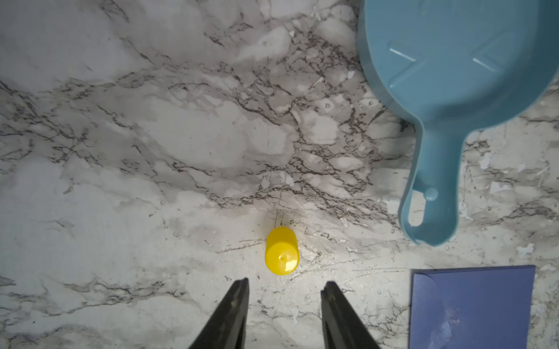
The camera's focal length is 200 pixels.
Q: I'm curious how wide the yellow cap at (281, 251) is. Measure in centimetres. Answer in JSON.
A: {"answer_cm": 2.4}
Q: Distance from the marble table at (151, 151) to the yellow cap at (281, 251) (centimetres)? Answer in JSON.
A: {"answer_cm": 12.7}
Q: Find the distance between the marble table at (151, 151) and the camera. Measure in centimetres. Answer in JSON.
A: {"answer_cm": 15.8}
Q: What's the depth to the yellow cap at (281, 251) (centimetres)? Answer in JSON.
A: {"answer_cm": 13.8}
